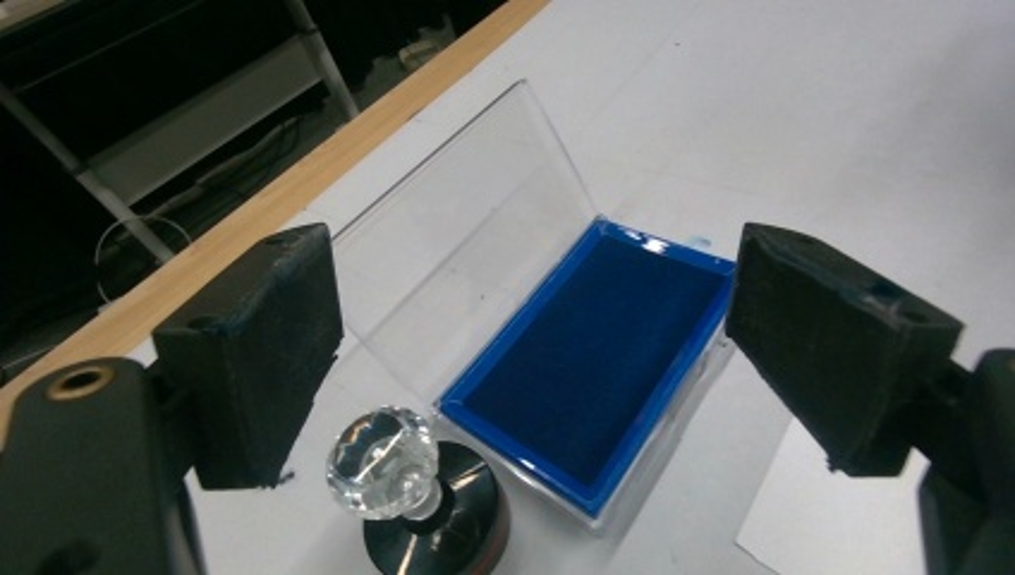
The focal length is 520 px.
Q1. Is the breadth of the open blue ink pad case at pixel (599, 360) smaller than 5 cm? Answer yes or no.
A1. no

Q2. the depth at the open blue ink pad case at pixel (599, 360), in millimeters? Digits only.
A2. 225

